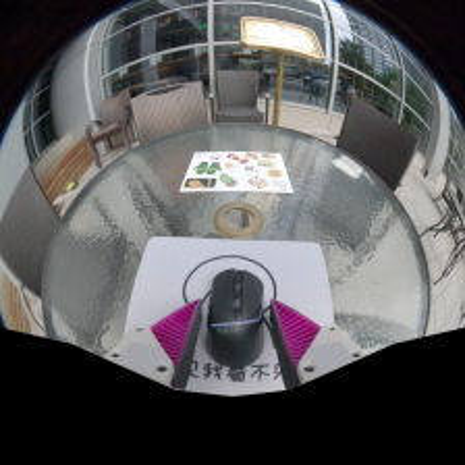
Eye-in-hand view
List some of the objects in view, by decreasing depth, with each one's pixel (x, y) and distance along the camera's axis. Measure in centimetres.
- brown wicker chair: [115, 111], 175.3 cm
- brown wicker chair: [169, 108], 92.0 cm
- white sticker sheet: [208, 171], 37.4 cm
- beige tape roll: [245, 233], 27.1 cm
- white mouse pad: [169, 268], 23.7 cm

